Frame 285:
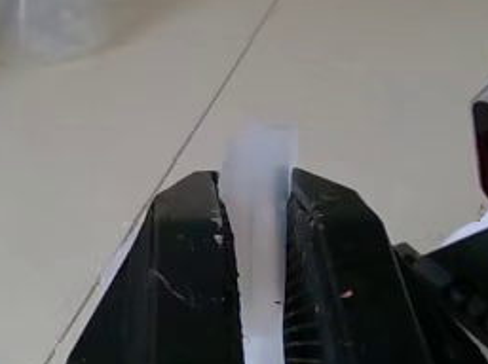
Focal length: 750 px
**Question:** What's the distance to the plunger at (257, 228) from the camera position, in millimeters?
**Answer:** about 96 mm

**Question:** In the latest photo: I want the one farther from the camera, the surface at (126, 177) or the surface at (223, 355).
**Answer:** the surface at (126, 177)

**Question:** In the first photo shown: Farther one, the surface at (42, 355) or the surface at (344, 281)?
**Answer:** the surface at (42, 355)

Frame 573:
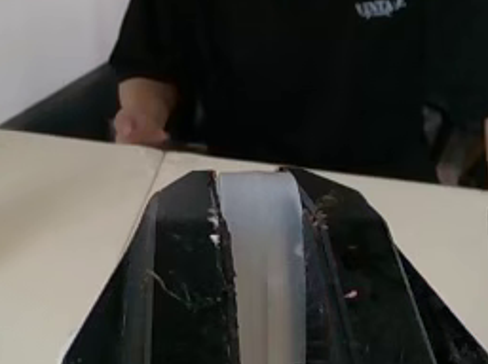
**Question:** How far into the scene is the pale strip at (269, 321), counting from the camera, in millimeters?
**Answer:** about 87 mm

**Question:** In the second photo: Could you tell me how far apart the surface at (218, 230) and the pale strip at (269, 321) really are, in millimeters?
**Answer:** about 13 mm

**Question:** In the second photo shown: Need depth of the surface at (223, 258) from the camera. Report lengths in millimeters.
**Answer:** about 76 mm

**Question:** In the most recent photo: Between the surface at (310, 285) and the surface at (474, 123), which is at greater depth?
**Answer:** the surface at (474, 123)

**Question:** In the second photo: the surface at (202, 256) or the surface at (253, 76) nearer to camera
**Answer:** the surface at (202, 256)

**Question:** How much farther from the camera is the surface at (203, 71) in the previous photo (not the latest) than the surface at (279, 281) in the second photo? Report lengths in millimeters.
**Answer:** 467 mm

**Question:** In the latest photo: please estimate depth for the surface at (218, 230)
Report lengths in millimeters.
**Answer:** about 80 mm

